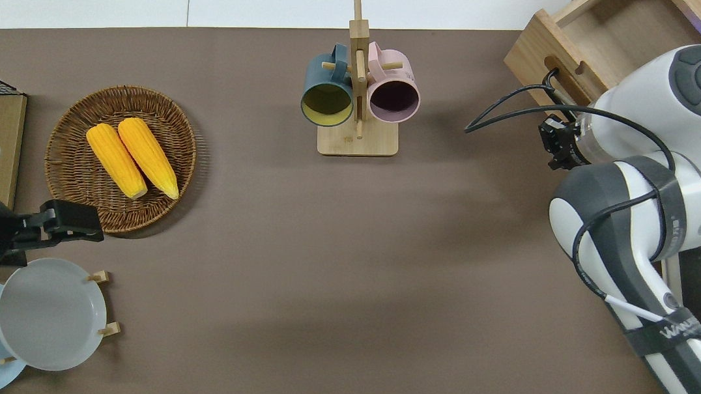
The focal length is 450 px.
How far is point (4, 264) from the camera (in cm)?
48.7
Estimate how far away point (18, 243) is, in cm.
43.1
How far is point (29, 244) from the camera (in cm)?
43.8
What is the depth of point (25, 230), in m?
0.42
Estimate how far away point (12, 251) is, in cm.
42.9
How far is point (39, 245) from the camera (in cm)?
44.7
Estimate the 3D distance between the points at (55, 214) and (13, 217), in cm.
3.1
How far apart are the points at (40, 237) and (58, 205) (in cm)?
4.8
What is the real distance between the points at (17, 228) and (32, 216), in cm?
1.9
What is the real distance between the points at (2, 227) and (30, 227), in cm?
3.3
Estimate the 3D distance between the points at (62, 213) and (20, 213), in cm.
3.4
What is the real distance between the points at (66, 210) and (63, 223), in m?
0.02
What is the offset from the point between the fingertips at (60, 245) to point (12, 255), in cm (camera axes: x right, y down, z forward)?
-4.0, 1.0, -1.9
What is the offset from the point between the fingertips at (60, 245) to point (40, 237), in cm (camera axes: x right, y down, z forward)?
3.2, -1.5, -7.4
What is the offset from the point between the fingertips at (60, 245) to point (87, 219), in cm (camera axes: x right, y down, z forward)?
6.3, -3.2, -4.9
